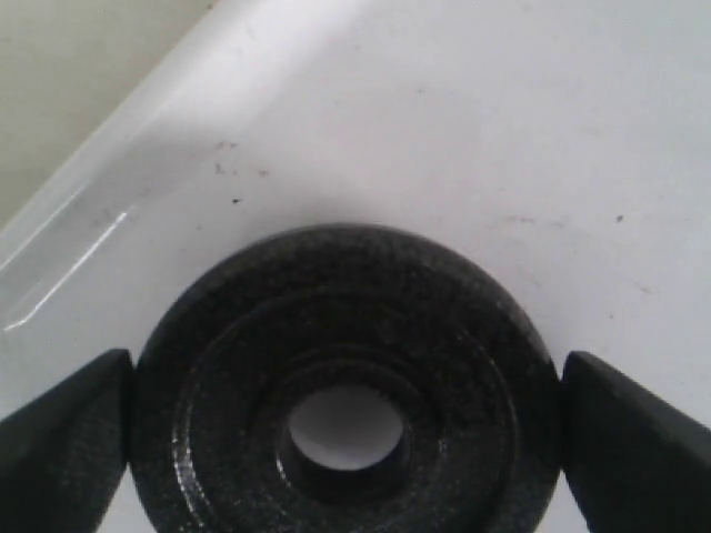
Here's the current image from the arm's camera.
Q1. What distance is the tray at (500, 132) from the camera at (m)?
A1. I'd estimate 0.124 meters.

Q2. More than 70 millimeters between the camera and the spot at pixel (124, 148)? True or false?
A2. true

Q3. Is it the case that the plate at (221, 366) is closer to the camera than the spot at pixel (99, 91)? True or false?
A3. true

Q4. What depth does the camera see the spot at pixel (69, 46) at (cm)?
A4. 13.2 centimeters, roughly.

